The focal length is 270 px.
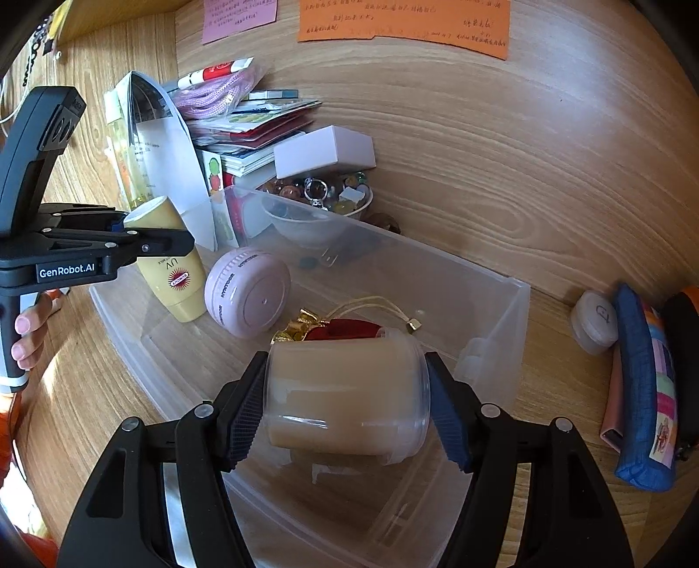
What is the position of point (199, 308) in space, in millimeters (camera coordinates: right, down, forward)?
(-121, 15, 201)

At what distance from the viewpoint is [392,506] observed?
0.383 feet

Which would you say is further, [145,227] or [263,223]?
[263,223]

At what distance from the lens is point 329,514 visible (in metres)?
0.114

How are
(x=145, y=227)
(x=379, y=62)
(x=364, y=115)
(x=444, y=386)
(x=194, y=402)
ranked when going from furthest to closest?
(x=364, y=115), (x=379, y=62), (x=194, y=402), (x=145, y=227), (x=444, y=386)

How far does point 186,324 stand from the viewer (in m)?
0.204

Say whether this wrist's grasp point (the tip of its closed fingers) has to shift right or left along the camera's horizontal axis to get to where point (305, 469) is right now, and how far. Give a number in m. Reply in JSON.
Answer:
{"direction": "left", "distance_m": 0.025}

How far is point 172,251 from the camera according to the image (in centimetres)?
14.7

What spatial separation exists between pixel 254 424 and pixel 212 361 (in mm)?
121

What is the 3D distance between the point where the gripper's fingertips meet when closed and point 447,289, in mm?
85

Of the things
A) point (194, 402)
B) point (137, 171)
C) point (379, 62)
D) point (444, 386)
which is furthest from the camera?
point (137, 171)

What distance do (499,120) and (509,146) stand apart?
0.080 feet

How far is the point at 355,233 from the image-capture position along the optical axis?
0.598ft

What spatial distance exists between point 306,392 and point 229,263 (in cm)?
10.6

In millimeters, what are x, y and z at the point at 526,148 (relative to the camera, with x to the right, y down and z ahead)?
(156, -122, 170)

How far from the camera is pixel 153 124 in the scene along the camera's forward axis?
200mm

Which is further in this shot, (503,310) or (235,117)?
(235,117)

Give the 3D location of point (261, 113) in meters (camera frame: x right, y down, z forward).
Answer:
(-0.076, -0.160, 0.198)

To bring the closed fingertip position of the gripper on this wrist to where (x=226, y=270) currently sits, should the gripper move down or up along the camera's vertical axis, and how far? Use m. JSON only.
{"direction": "up", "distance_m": 0.049}

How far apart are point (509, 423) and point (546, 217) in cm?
22.2

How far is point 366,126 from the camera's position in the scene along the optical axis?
0.774 ft

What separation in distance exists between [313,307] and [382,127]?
0.186 m

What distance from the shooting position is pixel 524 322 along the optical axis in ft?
0.380

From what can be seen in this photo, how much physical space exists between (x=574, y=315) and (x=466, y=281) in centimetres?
16.9

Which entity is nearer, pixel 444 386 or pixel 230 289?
pixel 444 386

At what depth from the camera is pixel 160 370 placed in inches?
6.74

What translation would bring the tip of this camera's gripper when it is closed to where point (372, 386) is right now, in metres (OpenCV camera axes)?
(0.009, -0.002, -0.037)
